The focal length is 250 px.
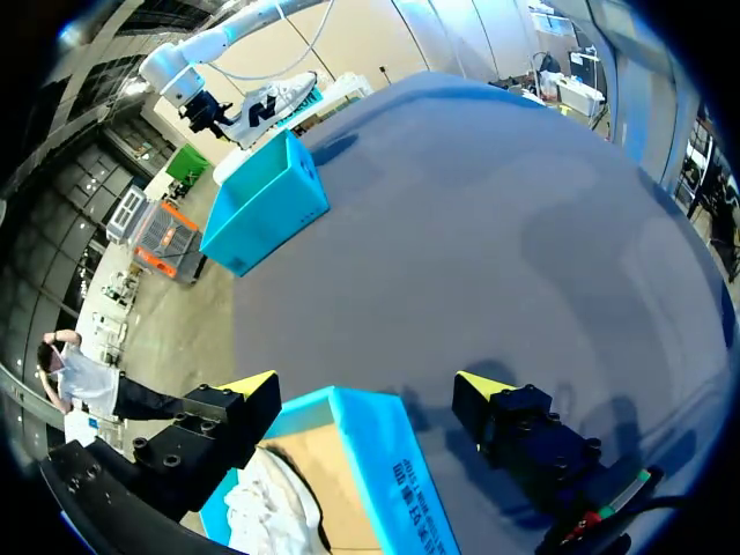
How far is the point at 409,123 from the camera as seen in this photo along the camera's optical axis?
572 mm

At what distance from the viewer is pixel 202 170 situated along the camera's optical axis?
499.6 cm

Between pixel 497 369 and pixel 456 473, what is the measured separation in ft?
0.442

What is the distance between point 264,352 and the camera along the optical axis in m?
0.426

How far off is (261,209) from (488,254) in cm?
43.5

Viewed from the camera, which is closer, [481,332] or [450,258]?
[481,332]

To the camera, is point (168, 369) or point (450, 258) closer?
point (450, 258)

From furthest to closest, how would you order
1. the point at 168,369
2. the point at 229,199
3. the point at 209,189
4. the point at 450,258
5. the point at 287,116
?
the point at 209,189, the point at 168,369, the point at 229,199, the point at 287,116, the point at 450,258

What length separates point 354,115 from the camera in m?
0.781

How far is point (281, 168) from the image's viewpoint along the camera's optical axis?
739 millimetres

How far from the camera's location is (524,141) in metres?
0.366

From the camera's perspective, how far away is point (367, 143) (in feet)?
1.998

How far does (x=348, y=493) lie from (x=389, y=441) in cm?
14.8

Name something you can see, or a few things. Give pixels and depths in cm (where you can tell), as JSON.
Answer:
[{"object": "white shoe", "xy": [272, 509]}, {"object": "worktop", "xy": [463, 231], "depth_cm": 34.8}]

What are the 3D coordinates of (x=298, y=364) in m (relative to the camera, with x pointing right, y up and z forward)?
(-0.114, -0.134, 0.377)

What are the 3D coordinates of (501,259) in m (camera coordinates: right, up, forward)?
(0.183, 0.033, 0.300)

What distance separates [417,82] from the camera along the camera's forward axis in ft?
2.373

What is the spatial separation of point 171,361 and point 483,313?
341.1 centimetres
